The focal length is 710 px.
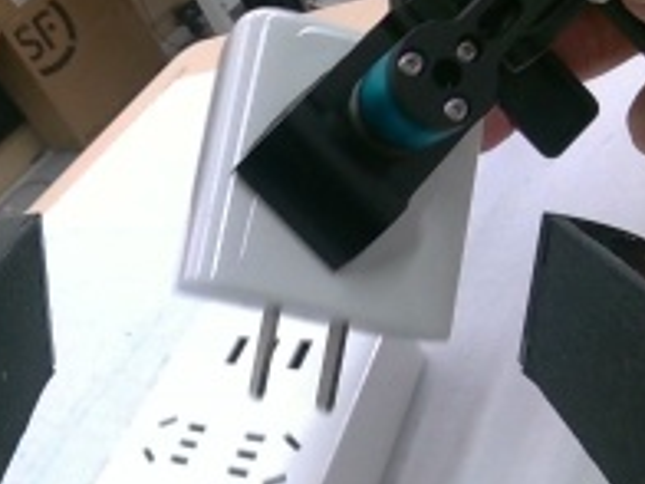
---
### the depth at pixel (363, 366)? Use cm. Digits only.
23.0

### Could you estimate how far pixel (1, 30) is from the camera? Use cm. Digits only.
234.3

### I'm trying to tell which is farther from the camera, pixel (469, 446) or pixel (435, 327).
pixel (469, 446)

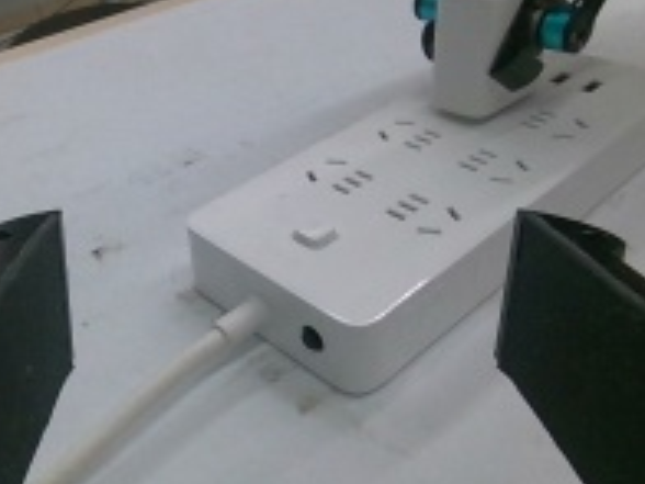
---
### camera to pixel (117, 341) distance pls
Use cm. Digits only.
24.4

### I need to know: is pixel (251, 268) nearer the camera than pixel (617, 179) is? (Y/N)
Y.

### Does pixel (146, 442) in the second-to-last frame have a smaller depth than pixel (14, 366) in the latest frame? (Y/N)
N.

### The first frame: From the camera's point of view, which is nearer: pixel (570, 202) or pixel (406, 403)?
pixel (406, 403)

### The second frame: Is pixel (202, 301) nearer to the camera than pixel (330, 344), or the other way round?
pixel (330, 344)

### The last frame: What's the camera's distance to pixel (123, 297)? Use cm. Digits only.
26.3

